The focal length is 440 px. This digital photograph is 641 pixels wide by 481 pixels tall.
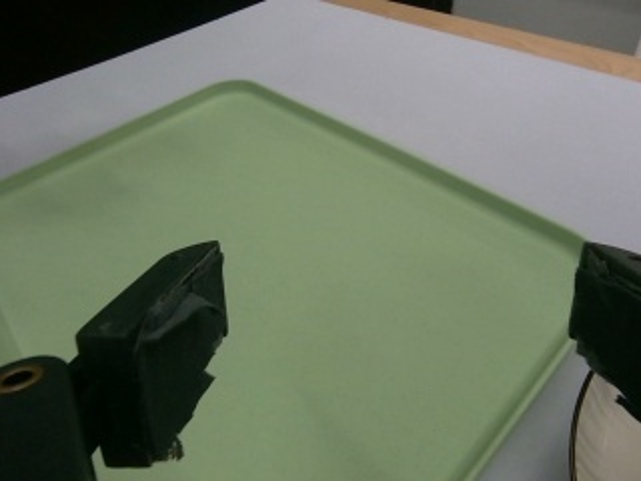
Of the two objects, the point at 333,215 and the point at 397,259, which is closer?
the point at 397,259

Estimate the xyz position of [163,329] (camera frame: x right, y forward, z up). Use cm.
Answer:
(-2.5, 7.2, -1.4)

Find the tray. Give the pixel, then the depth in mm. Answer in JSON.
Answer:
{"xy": [267, 249], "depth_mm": 280}

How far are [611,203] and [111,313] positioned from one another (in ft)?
0.98

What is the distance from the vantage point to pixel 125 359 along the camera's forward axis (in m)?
0.07

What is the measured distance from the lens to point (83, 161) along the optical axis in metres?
0.38

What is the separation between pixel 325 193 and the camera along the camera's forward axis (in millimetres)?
309

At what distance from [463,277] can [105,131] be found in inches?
13.76

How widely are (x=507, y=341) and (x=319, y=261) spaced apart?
11.6 centimetres

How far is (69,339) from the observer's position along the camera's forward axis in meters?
0.26

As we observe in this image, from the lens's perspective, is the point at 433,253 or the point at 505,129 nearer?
the point at 433,253

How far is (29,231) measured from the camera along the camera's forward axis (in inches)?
12.88

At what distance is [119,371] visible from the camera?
6.7cm

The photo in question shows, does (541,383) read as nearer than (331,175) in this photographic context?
Yes

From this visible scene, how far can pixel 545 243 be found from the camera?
0.25 m

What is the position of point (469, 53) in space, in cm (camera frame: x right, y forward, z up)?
(15.6, 44.0, 19.5)

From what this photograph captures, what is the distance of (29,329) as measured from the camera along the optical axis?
0.26 meters

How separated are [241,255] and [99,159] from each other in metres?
0.19
